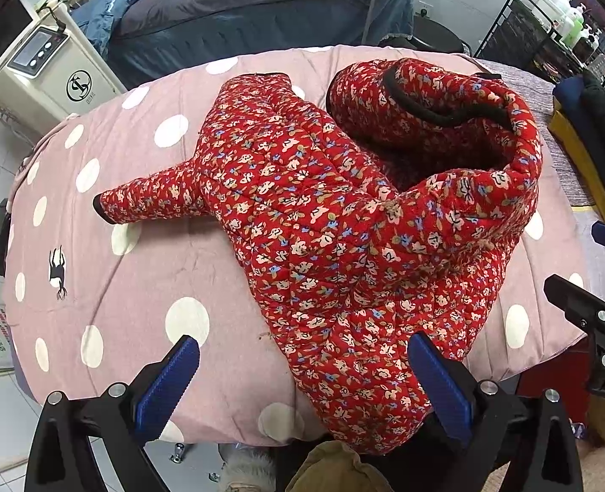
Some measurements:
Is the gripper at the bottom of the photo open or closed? The gripper is open.
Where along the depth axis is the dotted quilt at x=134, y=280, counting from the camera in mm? 332mm.
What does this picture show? A patterned quilted garment lies on a polka-dot cover, with black robotic grippers with blue pads reaching in at the bottom of the view.
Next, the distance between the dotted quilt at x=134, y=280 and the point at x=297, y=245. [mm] roughly 280mm
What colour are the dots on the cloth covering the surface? The dots are white or cream.
